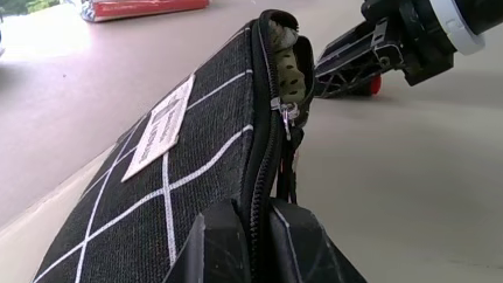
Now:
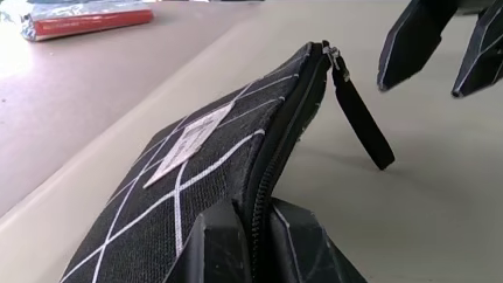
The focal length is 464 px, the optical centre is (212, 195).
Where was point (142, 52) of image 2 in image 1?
[198, 35]
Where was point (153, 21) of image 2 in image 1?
[209, 7]
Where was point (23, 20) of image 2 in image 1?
[84, 1]
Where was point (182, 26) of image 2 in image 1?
[238, 12]
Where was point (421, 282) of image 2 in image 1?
[480, 263]
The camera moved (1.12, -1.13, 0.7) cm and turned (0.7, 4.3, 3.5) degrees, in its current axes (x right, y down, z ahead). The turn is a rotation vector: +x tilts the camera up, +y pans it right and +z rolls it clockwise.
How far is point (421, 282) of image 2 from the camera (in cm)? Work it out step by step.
Match in image 1: (480, 263)
Lens distortion: small
With the camera's turn undone = (480, 263) rotated by (-0.7, -4.3, -3.5) degrees = (439, 251)
Shift in y = 251 − 282 = -31 px
Pixels from centre = 251 − 195 = 56 px
Depth = (focal length × move down − pixels from centre × move ahead) ÷ shift = (464 × (-1.13) − 56 × 0.7) ÷ (-31) = (-524.32 − 39.2) ÷ (-31) = -563.52 ÷ (-31) = 18.2 cm
